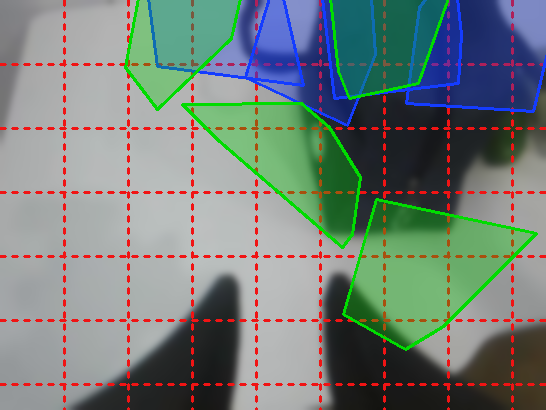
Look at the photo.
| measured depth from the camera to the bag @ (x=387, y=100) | 0.283 metres |
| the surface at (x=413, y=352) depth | 0.080 metres |
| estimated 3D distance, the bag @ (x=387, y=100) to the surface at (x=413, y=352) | 0.230 metres |
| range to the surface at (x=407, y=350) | 0.082 metres |
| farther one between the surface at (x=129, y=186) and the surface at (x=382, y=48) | The surface at (x=129, y=186) |
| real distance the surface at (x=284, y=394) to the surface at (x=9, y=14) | 0.639 metres |
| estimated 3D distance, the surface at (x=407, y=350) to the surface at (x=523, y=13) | 0.679 metres |
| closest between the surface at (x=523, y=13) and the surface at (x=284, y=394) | The surface at (x=284, y=394) |
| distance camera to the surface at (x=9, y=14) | 0.619 metres |
